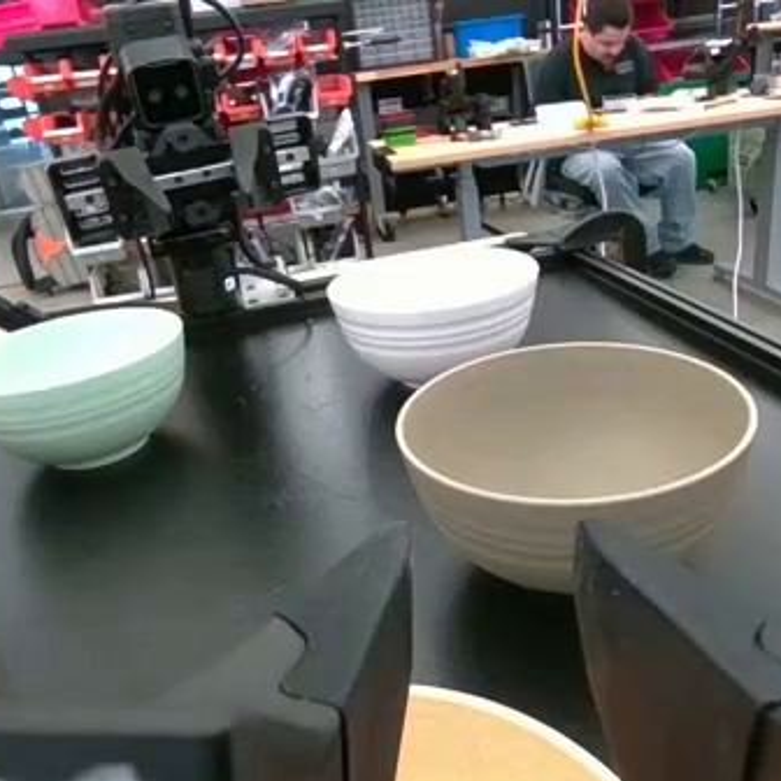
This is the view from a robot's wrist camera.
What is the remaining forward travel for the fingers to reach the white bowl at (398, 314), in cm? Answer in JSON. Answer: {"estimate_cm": 38.1}
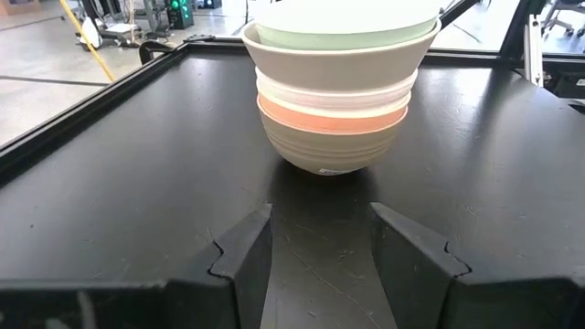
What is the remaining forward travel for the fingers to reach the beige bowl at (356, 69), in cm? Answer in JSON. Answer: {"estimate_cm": 11.8}
